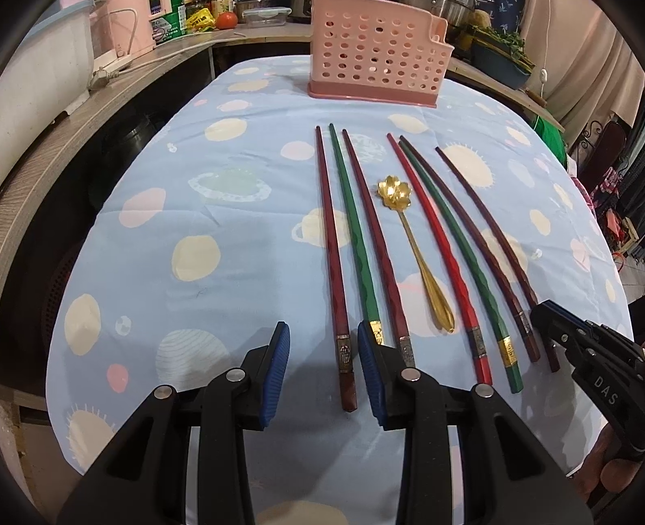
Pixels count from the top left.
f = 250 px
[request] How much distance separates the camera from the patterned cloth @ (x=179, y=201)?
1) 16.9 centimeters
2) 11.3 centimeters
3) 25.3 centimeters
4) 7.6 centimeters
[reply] 1
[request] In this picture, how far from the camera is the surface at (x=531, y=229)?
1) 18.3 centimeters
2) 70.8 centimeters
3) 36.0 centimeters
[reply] 1
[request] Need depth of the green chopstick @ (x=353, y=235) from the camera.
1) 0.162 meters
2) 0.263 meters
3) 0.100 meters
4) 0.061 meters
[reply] 1
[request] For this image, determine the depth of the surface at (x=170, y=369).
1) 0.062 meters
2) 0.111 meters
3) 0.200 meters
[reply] 2
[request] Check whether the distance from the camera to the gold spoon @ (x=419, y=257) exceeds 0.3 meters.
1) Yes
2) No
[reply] 2
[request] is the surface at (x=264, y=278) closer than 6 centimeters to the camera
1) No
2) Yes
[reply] 1
